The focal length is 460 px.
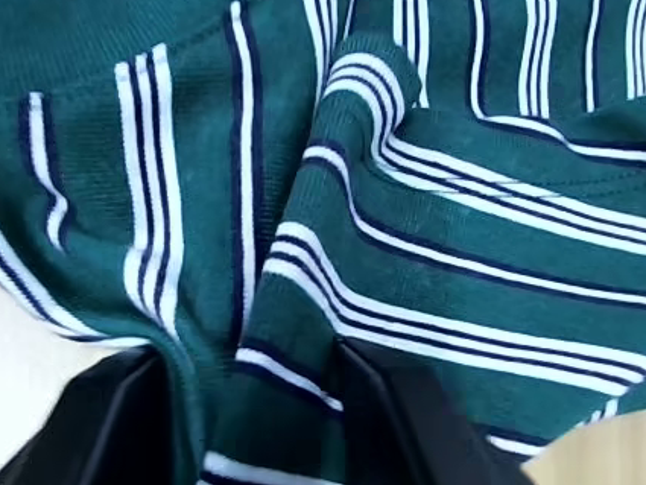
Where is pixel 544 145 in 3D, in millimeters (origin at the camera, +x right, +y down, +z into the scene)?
(58, -25, 134)

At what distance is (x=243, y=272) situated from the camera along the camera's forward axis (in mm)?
95

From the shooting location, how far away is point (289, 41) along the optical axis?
0.373 feet

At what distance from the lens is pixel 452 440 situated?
2.45 inches

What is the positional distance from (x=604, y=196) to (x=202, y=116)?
104 mm

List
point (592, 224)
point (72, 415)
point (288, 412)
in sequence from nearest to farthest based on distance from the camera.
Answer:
point (72, 415), point (288, 412), point (592, 224)

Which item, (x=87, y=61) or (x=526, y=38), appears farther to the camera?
(x=526, y=38)

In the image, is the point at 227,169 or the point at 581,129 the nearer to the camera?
the point at 227,169

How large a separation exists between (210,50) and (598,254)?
0.351 ft

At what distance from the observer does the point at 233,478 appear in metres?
0.08

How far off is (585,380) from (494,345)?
0.089 ft

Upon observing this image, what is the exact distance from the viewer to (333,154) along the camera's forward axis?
105 millimetres

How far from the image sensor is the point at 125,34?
0.10m

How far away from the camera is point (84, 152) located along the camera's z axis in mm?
93

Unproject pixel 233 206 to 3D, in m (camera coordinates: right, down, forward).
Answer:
(-0.019, -0.008, 0.099)

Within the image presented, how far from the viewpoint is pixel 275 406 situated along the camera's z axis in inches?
3.20

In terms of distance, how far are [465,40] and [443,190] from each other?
0.155 ft

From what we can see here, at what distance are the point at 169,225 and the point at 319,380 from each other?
0.147 ft

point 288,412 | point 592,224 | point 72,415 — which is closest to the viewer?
point 72,415

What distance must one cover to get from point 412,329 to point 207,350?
0.155ft

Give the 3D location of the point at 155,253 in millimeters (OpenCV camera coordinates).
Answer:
(-35, 2, 93)

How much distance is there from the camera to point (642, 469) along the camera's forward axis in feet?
0.42

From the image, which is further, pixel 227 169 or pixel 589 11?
pixel 589 11
